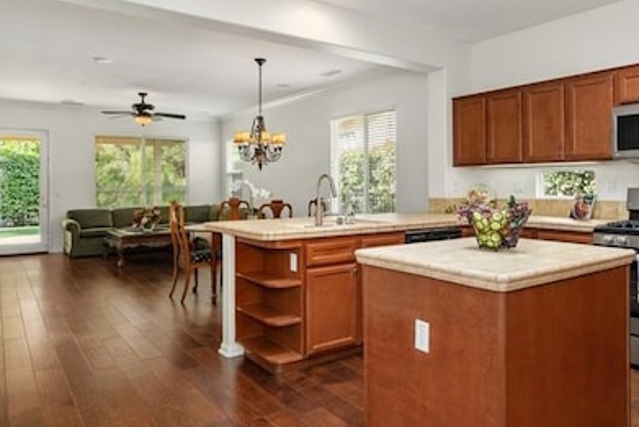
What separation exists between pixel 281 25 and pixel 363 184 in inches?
135

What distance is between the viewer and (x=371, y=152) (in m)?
6.86

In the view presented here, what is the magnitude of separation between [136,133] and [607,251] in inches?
391

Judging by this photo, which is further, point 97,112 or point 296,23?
point 97,112

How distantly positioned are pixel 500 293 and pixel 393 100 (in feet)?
16.6

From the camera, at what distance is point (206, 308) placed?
522 cm

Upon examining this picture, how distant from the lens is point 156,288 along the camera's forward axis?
622 cm

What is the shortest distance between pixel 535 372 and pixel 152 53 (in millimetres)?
5358

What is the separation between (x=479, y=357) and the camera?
1722mm

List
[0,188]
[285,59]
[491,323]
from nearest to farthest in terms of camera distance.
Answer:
[491,323] < [285,59] < [0,188]

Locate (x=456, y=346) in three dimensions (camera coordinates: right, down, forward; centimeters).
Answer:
(51, 48, 181)

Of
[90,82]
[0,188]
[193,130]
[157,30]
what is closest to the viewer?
[157,30]

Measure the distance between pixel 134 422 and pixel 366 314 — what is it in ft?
4.68

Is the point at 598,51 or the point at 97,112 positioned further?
the point at 97,112

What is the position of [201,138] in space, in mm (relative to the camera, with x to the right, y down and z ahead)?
(-2533, -1671, 11250)

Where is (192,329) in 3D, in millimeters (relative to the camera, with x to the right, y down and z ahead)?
(-1061, 977, 4464)

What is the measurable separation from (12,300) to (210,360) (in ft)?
10.5

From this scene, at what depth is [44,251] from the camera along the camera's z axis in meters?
9.65

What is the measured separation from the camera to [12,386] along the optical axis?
3330 mm

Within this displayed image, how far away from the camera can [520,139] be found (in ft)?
14.4

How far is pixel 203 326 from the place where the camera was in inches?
180

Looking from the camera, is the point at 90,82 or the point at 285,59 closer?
the point at 285,59

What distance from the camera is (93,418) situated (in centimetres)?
286
